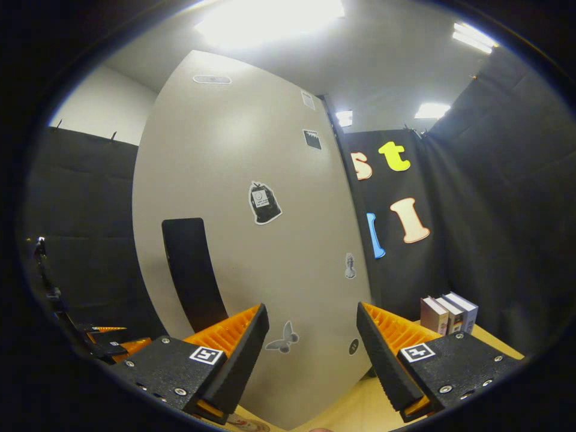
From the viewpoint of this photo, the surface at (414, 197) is 0.942 m away.
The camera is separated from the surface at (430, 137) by 0.930 m.
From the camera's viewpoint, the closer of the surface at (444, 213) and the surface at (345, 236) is the surface at (345, 236).
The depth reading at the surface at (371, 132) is 1.324 m.
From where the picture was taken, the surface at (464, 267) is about 0.606 m away.
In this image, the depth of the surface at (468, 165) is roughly 0.632 m.
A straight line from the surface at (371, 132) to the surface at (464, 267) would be 1.311 m long.
